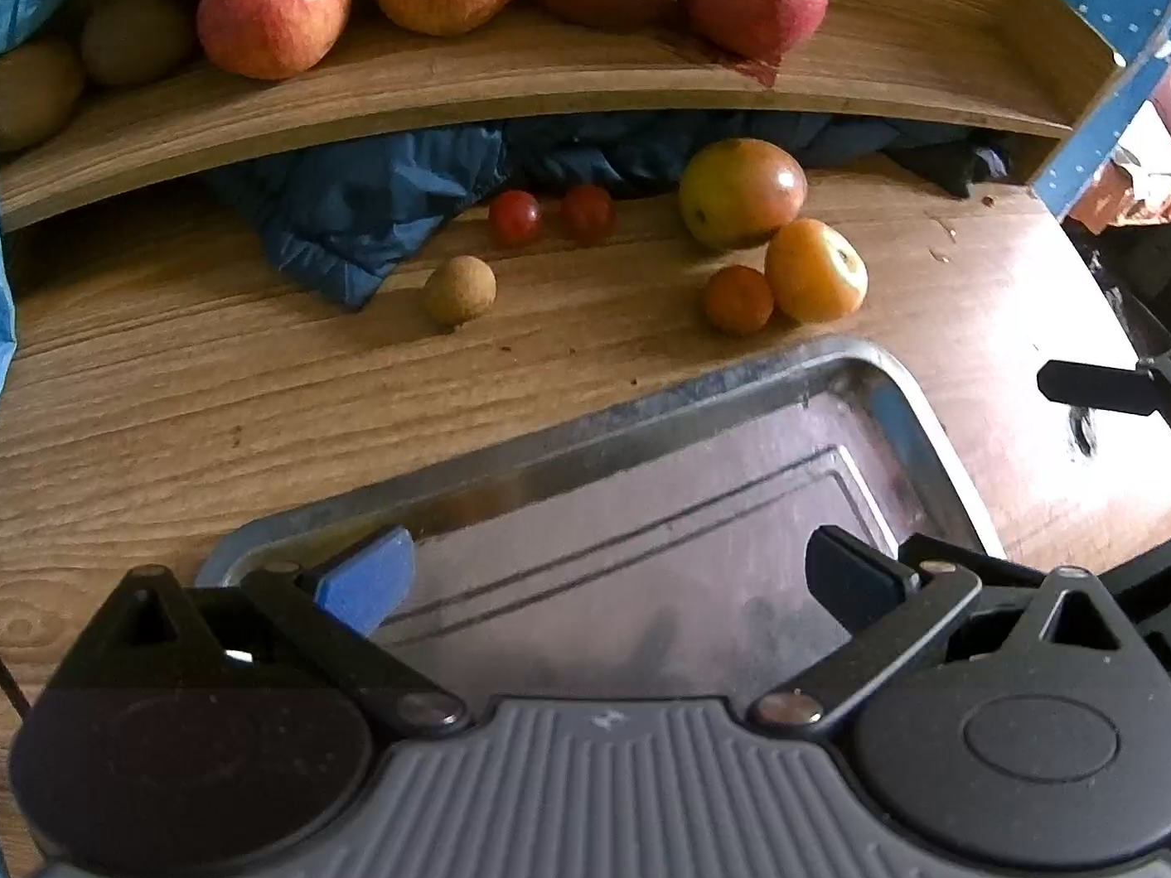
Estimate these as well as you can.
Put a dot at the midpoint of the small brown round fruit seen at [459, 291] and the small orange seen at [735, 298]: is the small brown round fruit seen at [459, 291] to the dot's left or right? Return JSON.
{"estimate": "left"}
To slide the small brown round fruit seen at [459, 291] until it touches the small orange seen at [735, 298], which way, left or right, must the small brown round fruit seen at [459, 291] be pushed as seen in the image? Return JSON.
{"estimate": "right"}
